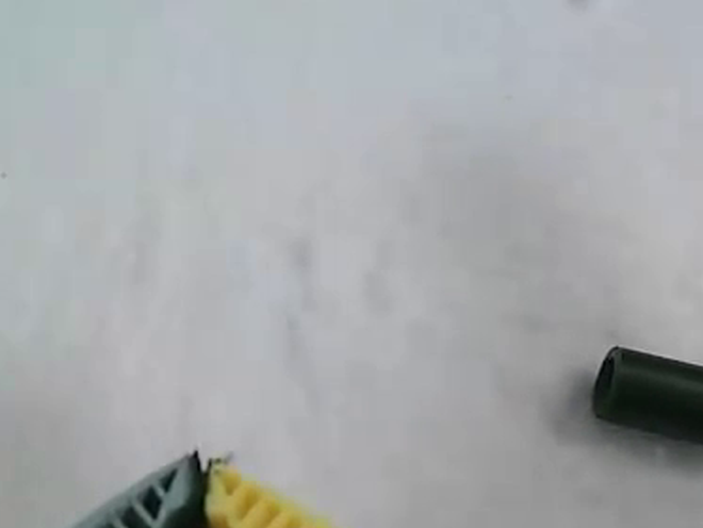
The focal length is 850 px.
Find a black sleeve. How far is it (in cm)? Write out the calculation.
Position in the image: (679, 398)
Opposite edges: (672, 438), (689, 364)
Size in pixels = √((689 − 672)² + (438 − 364)²) = 76 px
True size ≈ 1.9 cm
Depth = focal length × true size / size in pixels = 850 × 1.9 / 76 = 21.2 cm
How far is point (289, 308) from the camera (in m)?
0.249
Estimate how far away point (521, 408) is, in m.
0.228
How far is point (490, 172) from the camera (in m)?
0.260
